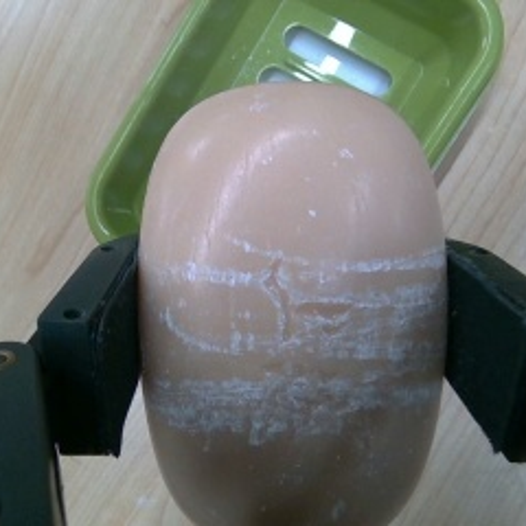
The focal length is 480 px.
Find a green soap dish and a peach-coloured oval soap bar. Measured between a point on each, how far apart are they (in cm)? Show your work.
Green soap dish: pixel (410, 49), depth ≈ 15.8 cm
Peach-coloured oval soap bar: pixel (292, 248), depth ≈ 6.7 cm
Difference across the image ≈ 8.5 cm
Depth difference = 15.8 - 6.7 = 9.1 cm
Straight-line distance = √(difference across the image² + depth difference²) = √(8.5² + 9.1²) = 12.5 cm
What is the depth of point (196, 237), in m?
0.069
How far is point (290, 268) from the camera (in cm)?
6.8
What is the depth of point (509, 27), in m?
0.167
